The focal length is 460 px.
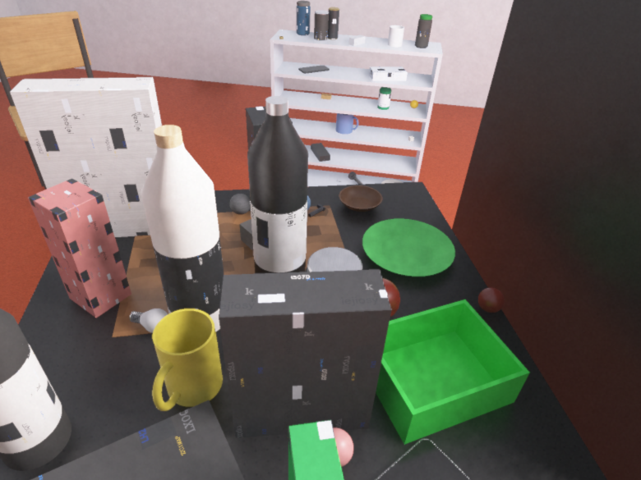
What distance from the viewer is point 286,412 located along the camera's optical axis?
54.0 centimetres

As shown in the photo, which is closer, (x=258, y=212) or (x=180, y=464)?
(x=180, y=464)

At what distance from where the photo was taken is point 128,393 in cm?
60.7

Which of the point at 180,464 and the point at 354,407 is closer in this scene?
the point at 180,464

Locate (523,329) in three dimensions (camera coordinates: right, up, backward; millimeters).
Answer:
(396, -175, -898)

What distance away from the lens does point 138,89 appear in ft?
2.312

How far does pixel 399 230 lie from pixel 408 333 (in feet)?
0.939

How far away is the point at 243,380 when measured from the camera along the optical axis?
49.4cm

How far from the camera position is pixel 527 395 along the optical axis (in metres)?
0.629

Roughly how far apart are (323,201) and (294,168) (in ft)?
1.173

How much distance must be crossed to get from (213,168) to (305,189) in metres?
2.197

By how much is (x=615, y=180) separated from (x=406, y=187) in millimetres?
459

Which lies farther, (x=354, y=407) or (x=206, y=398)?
(x=206, y=398)

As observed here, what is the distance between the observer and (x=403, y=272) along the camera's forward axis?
2.606 feet

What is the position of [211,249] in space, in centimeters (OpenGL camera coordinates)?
(-14.5, -1.3, -60.8)

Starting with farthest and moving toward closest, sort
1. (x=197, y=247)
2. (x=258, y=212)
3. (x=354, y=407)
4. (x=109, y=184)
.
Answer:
(x=109, y=184), (x=258, y=212), (x=197, y=247), (x=354, y=407)

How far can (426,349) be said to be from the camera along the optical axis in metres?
0.681

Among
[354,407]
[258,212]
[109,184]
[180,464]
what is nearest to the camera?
[180,464]

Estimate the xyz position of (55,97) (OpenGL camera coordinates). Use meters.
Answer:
(-0.401, 0.217, -0.692)

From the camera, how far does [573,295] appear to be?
75.0cm

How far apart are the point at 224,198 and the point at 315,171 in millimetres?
1804

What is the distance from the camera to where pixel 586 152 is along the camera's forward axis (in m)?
0.701

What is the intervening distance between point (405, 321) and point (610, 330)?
1.008 ft
